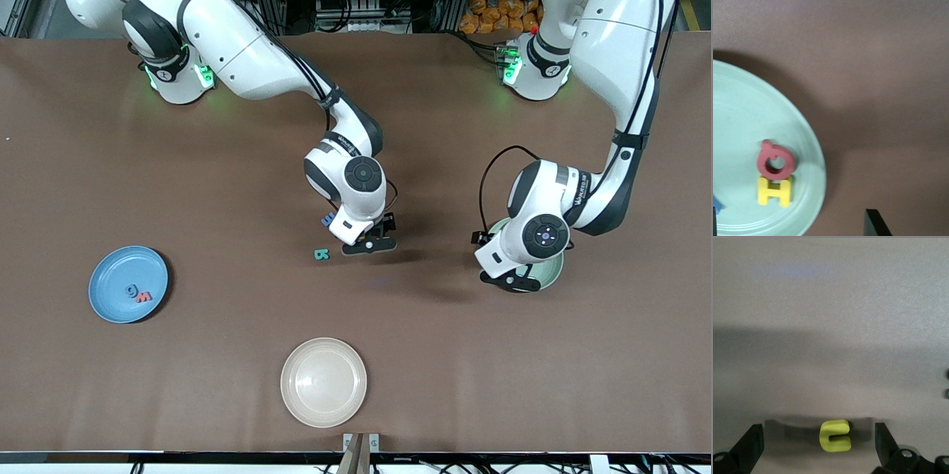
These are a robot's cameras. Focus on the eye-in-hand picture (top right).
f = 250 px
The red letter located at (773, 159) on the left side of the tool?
Yes.
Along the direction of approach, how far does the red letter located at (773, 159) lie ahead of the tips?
5.4 centimetres.
